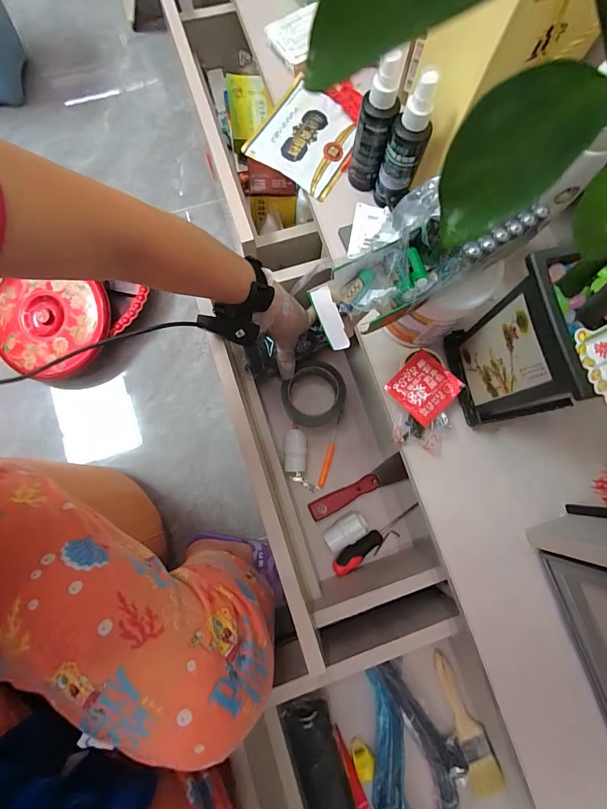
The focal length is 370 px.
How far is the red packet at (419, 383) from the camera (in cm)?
41.4
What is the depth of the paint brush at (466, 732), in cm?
52.7
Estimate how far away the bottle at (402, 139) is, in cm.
40.7
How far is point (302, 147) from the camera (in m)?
0.481
